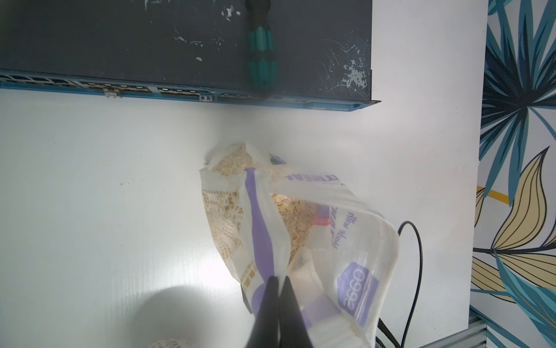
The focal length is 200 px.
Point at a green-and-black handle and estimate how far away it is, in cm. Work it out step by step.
Pixel: (263, 67)
Edges: (249, 46), (273, 45)
Size in the image = √((273 - 249)² + (46 - 45)²) = 24 px
True size ≈ 2.5 cm
Distance from the camera = focal length · true size / size in the image = 200 · 2.5 / 24 = 20.8 cm
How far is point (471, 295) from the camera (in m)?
0.484
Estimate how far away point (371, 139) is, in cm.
33.5
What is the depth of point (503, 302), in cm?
42.9
